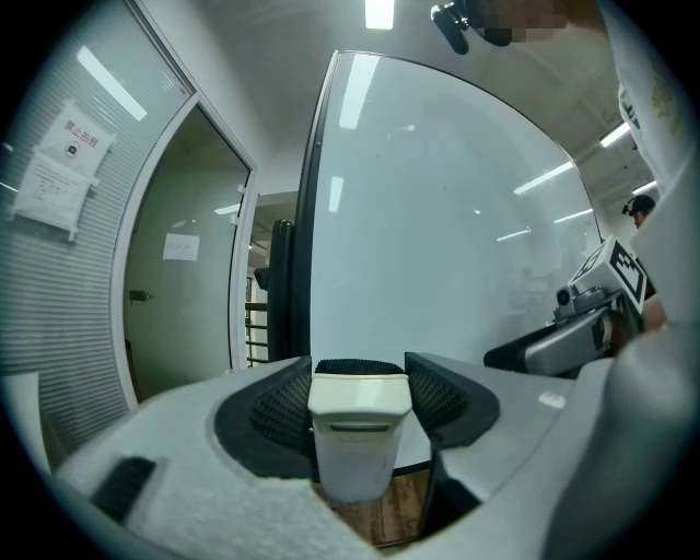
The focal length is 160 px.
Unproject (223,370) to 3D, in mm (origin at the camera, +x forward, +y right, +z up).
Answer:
(1084, -1100, -783)

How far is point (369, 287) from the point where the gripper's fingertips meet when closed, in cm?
7.0

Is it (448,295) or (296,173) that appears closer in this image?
(448,295)

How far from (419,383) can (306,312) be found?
4.50 inches

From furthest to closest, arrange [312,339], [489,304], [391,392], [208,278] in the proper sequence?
[208,278] > [489,304] > [312,339] > [391,392]

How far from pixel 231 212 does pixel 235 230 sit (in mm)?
163

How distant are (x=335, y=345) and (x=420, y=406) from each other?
10.1 centimetres

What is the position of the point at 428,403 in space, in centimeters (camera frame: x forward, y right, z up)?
(6.3, 3.6, -5.9)

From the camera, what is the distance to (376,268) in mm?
166

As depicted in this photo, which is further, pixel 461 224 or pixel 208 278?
pixel 208 278

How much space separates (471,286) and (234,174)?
182.7 cm

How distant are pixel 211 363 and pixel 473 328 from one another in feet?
5.307

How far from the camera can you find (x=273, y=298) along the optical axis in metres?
0.141

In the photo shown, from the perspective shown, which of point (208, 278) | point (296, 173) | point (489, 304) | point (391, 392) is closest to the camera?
point (391, 392)

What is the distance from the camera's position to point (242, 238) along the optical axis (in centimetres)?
128.7

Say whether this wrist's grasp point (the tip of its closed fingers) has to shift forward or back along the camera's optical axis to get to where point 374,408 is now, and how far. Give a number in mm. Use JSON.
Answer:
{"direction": "back", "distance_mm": 53}

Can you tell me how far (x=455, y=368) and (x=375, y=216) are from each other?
155 millimetres

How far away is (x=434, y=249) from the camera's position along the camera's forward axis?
0.571 feet

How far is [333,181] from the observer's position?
170mm

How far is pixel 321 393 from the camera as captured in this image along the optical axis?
2.45 inches

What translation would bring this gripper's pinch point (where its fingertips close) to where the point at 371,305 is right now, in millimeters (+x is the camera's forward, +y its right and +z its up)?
(52, 10, 26)

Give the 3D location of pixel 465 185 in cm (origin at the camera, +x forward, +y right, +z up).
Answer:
(18.7, 15.7, 13.1)

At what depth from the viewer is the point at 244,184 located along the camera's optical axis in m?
1.301

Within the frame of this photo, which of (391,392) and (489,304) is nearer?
(391,392)

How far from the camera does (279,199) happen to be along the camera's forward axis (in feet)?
5.179

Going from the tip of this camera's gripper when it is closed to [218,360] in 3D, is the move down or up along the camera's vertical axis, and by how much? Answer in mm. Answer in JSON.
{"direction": "down", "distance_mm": 621}

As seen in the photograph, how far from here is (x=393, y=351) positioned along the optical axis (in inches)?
6.26
